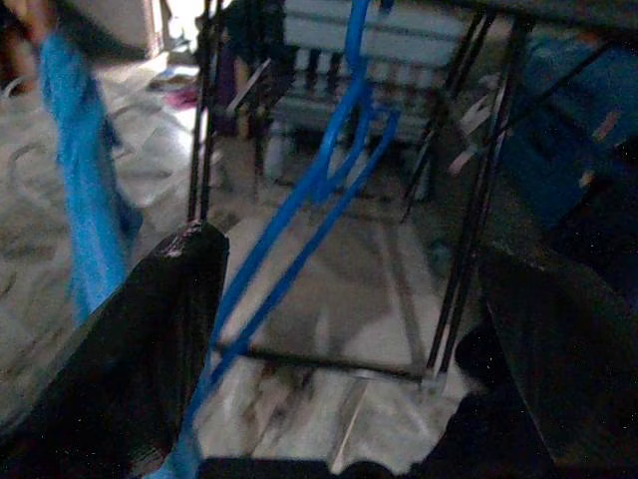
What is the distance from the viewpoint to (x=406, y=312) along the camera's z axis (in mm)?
1061

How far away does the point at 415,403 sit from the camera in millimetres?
882

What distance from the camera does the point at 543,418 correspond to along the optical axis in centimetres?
7.6

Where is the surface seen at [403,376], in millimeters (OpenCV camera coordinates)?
(188, 321, 917)

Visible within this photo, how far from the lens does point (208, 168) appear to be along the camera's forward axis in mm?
843

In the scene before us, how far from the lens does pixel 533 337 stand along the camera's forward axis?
0.079 meters

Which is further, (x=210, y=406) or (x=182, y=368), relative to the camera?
(x=210, y=406)

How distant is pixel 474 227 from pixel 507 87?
0.255 metres

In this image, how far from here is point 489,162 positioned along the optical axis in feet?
2.409

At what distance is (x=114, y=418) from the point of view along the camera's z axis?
5.9 cm

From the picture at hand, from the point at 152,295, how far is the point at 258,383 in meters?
0.864

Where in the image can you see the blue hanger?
(319,166)

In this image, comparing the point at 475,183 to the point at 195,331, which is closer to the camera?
the point at 195,331

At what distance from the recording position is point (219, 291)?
93 mm

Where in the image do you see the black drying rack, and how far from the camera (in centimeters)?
(489,157), 73.1 centimeters

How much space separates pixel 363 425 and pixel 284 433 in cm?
16.3

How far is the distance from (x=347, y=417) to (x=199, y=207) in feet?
1.771

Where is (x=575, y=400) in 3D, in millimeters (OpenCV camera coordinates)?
(43, 28, 69)

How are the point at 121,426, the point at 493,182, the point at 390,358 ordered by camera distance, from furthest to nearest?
the point at 390,358 → the point at 493,182 → the point at 121,426
